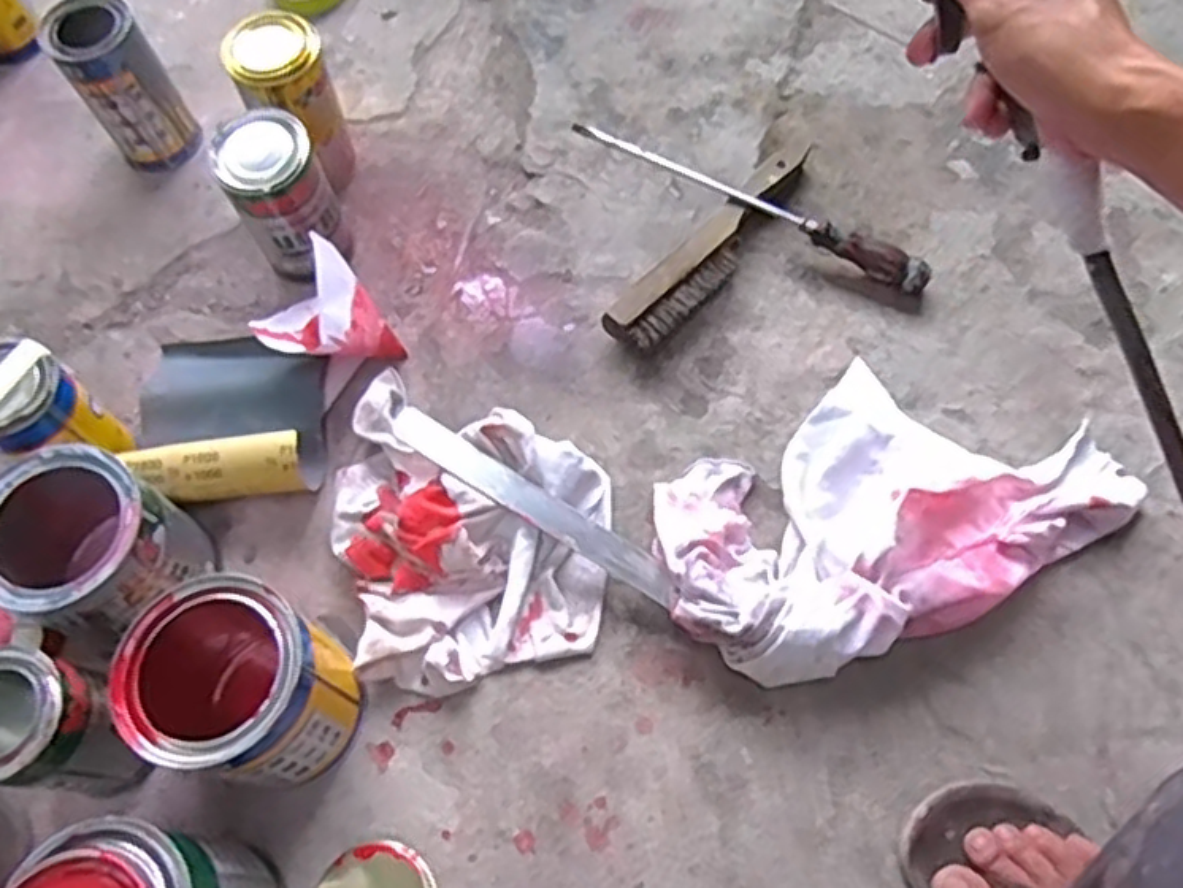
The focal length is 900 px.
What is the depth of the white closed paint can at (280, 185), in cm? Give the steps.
Edge pixels: (232, 120), (312, 280)
Physical size parallel to the image plane ≈ 14.2 cm
Size in pixels = √((312 - 232)² + (280 - 120)²) = 179 px
Depth = focal length × physical size / size in pixels = 900 × 14.2 / 179 = 71.4 cm
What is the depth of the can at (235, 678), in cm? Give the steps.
Edge pixels: (108, 684), (362, 684)
Physical size parallel to the image plane ≈ 15.8 cm
Size in pixels = 362 - 108 = 254 px
Depth = focal length × physical size / size in pixels = 900 × 15.8 / 254 = 56.0 cm
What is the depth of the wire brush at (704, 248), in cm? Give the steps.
Edge pixels: (607, 333), (809, 147)
Physical size parallel to the image plane ≈ 22.7 cm
Size in pixels = √((809 - 607)² + (333 - 147)²) = 275 px
Depth = focal length × physical size / size in pixels = 900 × 22.7 / 275 = 74.3 cm
